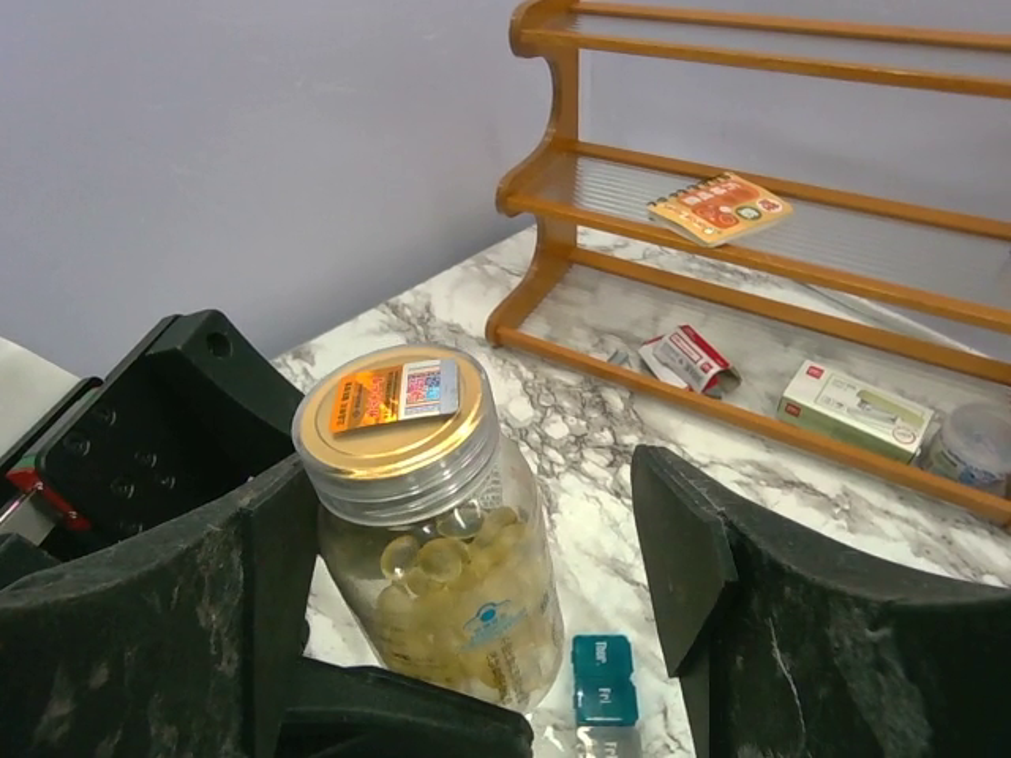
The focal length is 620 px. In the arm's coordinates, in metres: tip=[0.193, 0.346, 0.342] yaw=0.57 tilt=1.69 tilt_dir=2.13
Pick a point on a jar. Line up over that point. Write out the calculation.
Jar: pixel (424, 523)
Where the gripper would land: (480, 458)
Gap right in the picture ≈ -0.009 m
Gap up in the picture ≈ -0.029 m
Picture right, in the arm's axes = (cos(yaw), sin(yaw)) = (cos(0.57), sin(0.57)) = (0.842, 0.540)
Picture up, in the arm's axes = (-sin(yaw), cos(yaw)) = (-0.540, 0.842)
Move = gap right · picture right + gap up · picture up = -0.009 · (0.842, 0.540) + (-0.029) · (-0.540, 0.842) = (0.008, -0.029) m
Target = tip + move = (0.193, 0.346) + (0.008, -0.029) = (0.201, 0.317) m
Distance to move = √(0.008² + (-0.029)²) = 0.030 m
Lined up already (within 0.02 m)? 0.030 ≥ 0.02, so no
